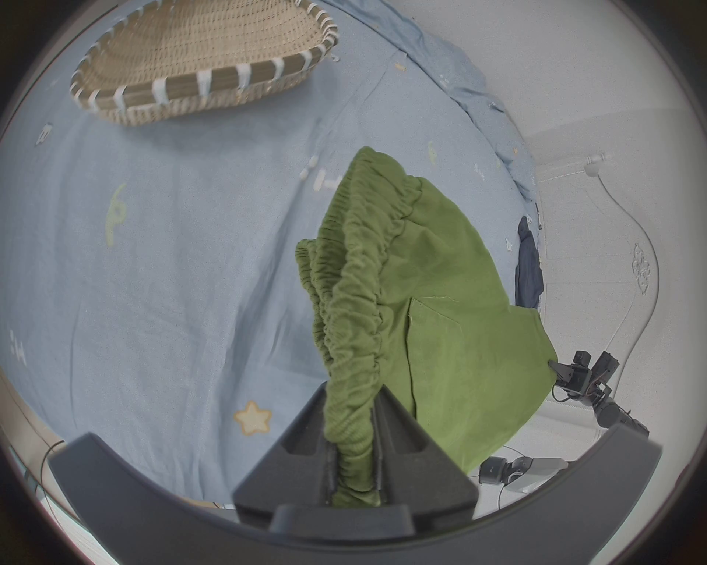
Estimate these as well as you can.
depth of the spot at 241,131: 13cm
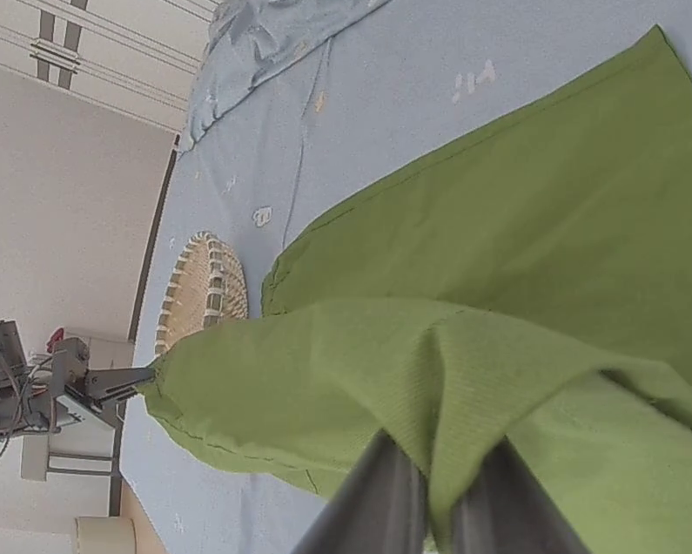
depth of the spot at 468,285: 32cm
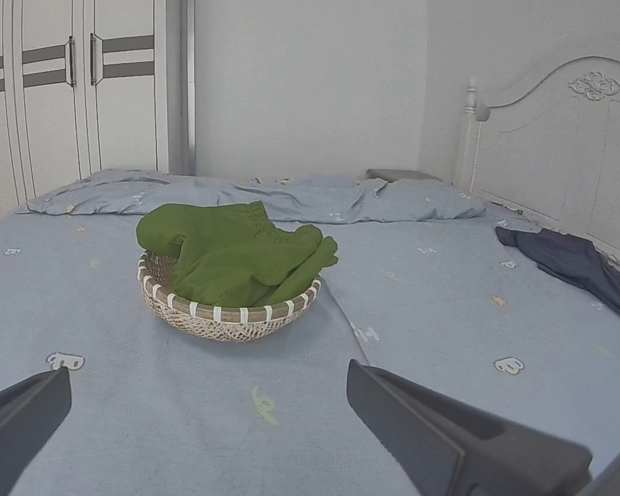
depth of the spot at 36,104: 94cm
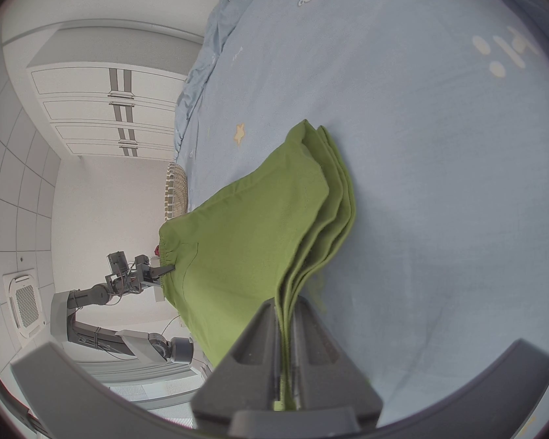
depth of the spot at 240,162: 24cm
